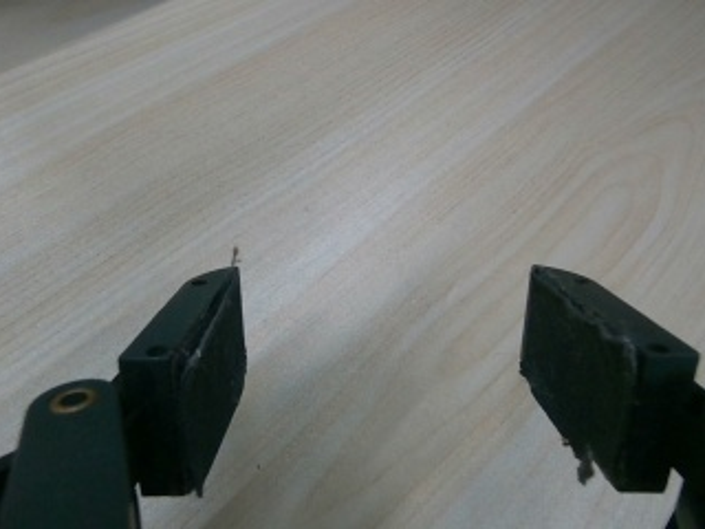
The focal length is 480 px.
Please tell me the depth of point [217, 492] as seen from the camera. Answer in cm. It's about 10.9 cm away.
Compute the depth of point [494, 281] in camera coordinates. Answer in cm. It's roughly 14.6 cm from the lens.
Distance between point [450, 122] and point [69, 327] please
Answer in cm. approx 13.7 cm
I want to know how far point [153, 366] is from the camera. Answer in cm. Its depth is about 6.4 cm.
